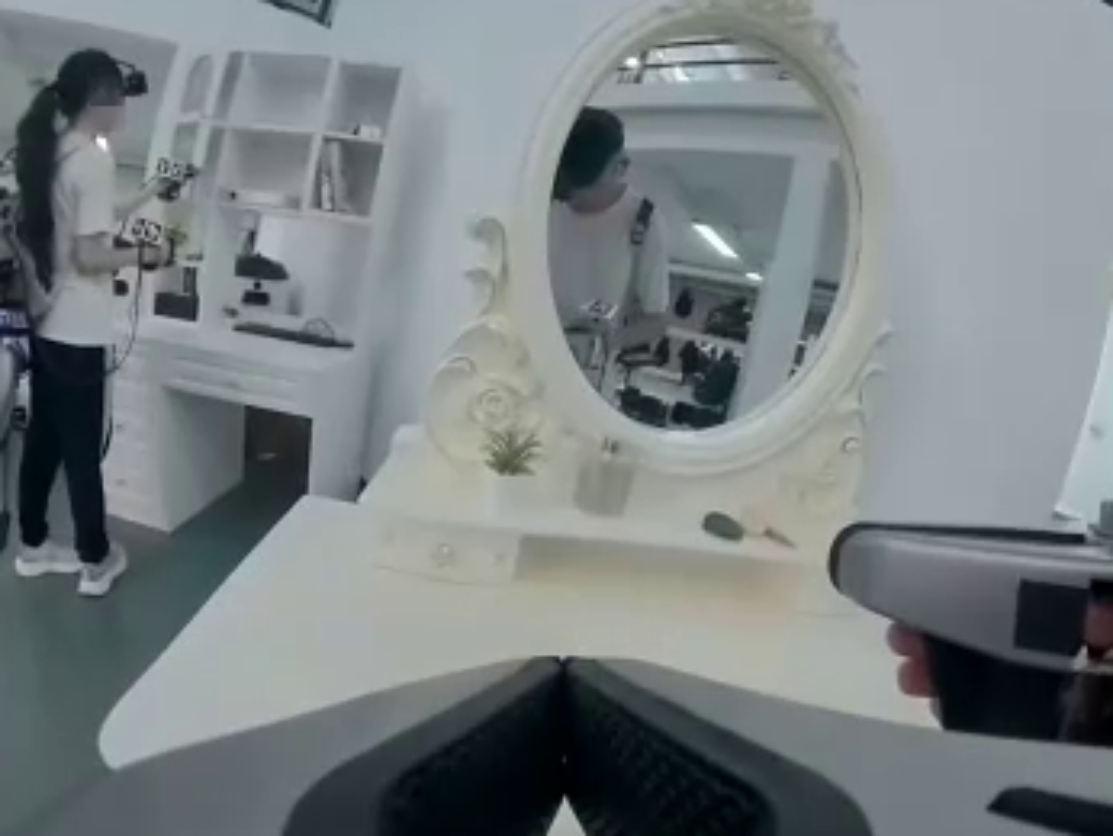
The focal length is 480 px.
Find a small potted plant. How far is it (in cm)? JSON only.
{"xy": [509, 448], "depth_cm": 52.0}
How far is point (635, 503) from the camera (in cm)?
61.1
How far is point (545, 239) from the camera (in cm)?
55.9
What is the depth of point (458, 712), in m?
0.078
